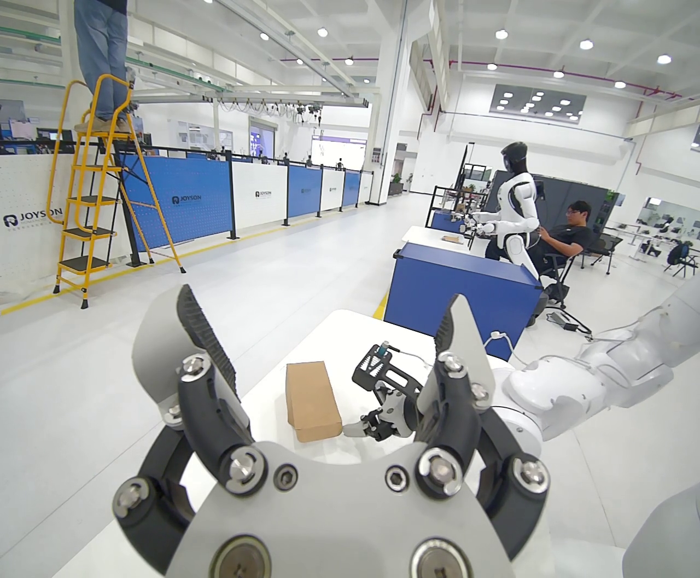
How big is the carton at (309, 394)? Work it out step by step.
Actual span ≈ 15.5 cm
Edge pixels: (304, 362), (318, 440)
Apparent span = √((318 - 304)² + (440 - 362)²) = 79 px
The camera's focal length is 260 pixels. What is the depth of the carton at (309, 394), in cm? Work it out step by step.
Depth = focal length · actual span / apparent span = 260 · 15.5 / 79 = 51.0 cm
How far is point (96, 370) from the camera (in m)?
1.392
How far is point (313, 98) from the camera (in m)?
6.025
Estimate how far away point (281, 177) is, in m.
4.458
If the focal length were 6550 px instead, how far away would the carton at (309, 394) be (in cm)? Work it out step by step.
Depth = focal length · actual span / apparent span = 6550 · 15.5 / 79 = 1285.1 cm
